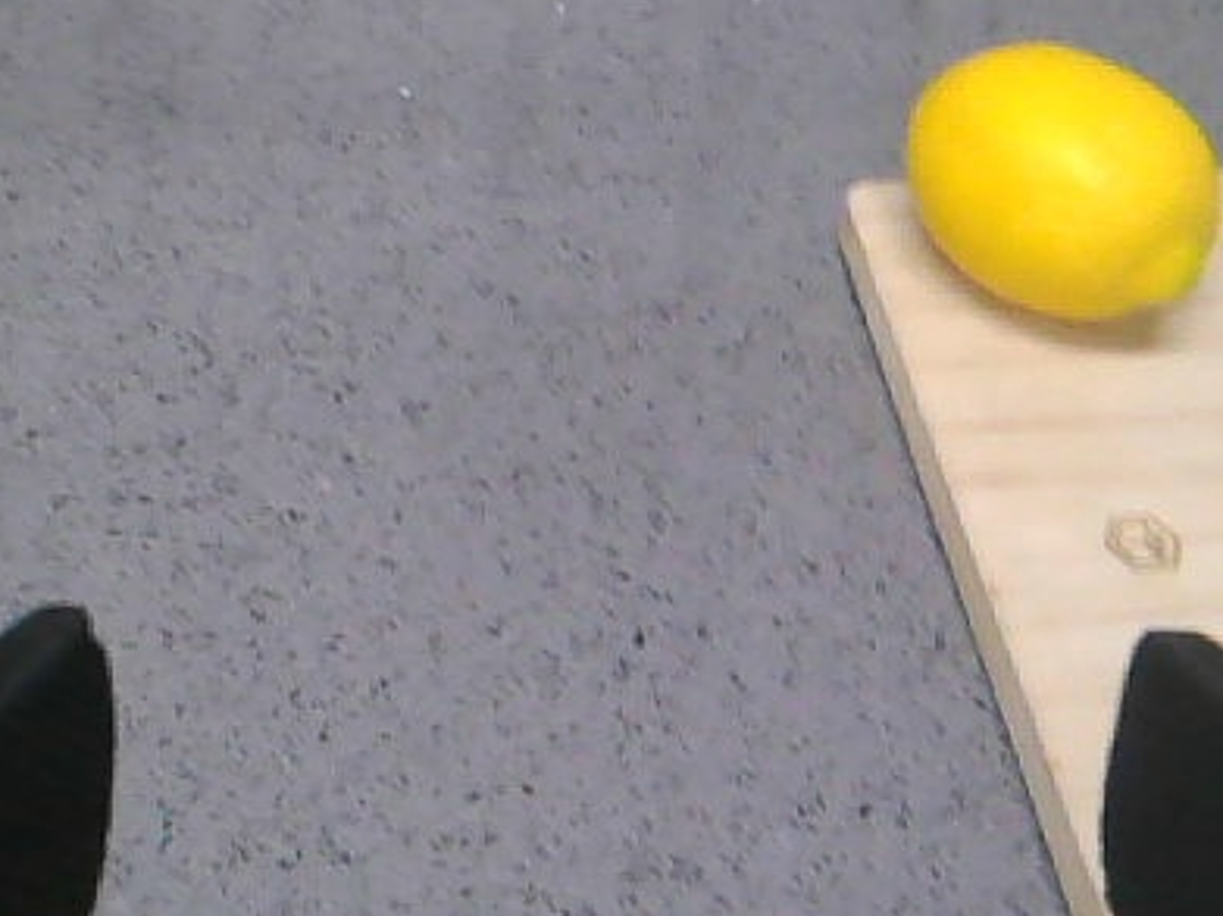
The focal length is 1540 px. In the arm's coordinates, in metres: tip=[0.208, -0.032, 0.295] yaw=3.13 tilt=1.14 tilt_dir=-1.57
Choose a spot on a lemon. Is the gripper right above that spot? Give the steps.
Lemon: at (1068, 179)
Going straight down, the gripper lands: below the picture
Offset right in the picture ≈ 0.112 m
Offset up in the picture ≈ 0.228 m
Picture right, in the arm's axes = (cos(yaw), sin(yaw)) = (cos(3.13), sin(3.13)) = (-1.000, 0.012)
Picture up, in the arm's axes = (-sin(yaw), cos(yaw)) = (-0.012, -1.000)
Move = offset right · picture right + offset up · picture up = 0.112 · (-1.000, 0.012) + 0.228 · (-0.012, -1.000) = (-0.115, -0.227) m
New position = tip + move = (0.208, -0.032) + (-0.115, -0.227) = (0.093, -0.259) m
Distance to move = √((-0.115)² + (-0.227)²) = 0.254 m
Lined up (within 0.02 m)? 0.254 ≥ 0.02, so no
